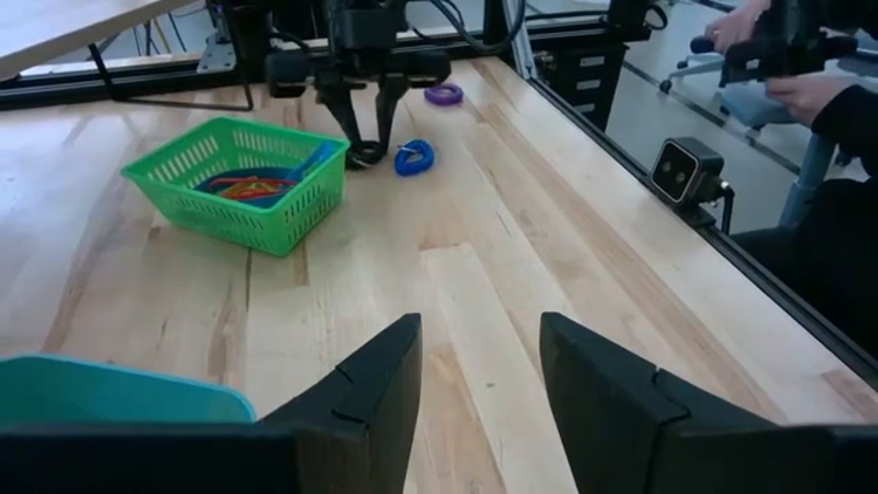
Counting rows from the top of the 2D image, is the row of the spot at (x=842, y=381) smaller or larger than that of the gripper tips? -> larger
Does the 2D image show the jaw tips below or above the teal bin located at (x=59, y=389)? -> above
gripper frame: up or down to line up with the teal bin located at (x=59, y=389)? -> down
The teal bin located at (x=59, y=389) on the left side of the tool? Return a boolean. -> true
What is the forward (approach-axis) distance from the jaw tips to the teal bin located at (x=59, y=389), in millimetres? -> 87 mm
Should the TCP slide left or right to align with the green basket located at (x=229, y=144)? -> left
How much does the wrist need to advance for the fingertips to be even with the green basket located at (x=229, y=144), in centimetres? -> 34.2 cm
